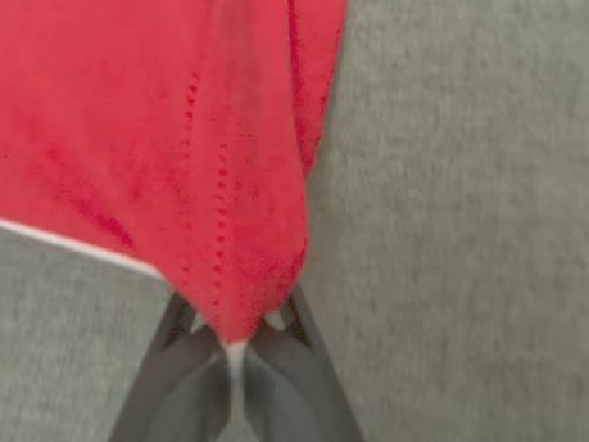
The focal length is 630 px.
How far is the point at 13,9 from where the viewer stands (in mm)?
144

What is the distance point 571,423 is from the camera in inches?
3.98

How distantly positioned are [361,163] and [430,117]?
0.015m

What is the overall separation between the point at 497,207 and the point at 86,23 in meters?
0.096

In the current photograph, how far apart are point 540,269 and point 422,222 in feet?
0.069

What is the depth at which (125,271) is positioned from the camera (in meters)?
0.119

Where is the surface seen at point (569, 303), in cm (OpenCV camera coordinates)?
(4.6, 1.4, 10.6)

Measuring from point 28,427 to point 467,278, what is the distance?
8.5 centimetres

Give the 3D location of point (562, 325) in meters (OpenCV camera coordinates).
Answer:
(0.044, 0.017, 0.105)

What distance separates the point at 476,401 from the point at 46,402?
0.078m

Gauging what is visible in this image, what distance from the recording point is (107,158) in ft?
0.403

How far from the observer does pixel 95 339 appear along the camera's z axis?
11.7cm

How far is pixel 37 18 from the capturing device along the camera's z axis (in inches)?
5.58

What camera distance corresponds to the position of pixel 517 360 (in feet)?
0.344

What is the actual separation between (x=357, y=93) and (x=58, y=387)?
80mm

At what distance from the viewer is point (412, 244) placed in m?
0.112

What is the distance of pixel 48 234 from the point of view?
125 millimetres

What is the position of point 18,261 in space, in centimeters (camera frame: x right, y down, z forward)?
(-5.6, 0.8, 12.3)
